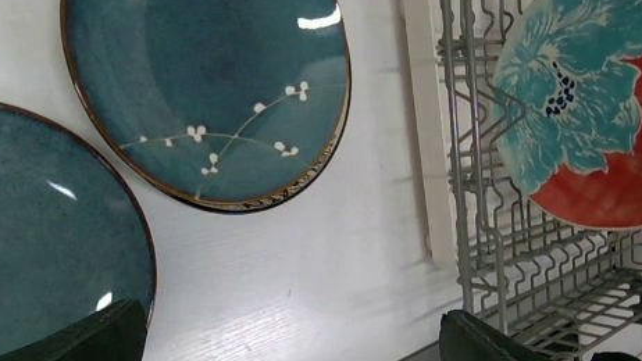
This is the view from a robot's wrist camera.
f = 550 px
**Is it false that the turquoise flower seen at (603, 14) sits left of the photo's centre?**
yes

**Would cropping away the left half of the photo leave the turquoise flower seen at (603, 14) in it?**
yes

